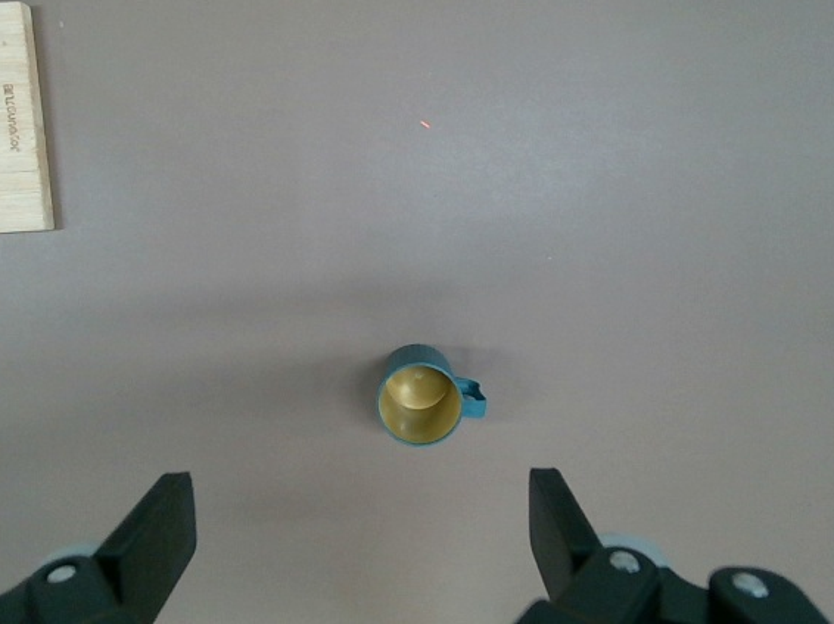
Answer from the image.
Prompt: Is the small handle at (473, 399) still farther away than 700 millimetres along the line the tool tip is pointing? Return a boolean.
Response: False

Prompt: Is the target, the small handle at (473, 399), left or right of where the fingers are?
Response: Easy: right.

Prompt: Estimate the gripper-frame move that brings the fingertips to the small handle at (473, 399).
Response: Move the gripper 85 millimetres to the right, 106 millimetres down and 375 millimetres forward.

